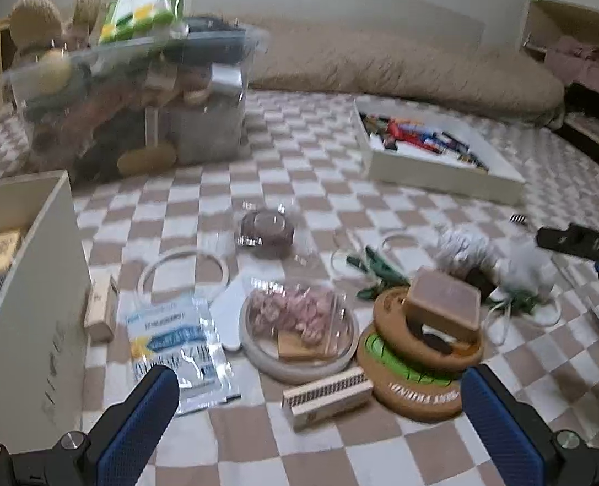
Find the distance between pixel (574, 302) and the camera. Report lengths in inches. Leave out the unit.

11.8

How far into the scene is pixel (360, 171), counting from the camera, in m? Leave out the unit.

0.500

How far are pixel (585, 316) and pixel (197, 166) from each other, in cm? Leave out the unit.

55.3

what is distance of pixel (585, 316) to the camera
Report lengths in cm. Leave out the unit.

28.2

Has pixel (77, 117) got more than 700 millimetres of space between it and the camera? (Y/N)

N

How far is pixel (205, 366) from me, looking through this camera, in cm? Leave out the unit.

20.8

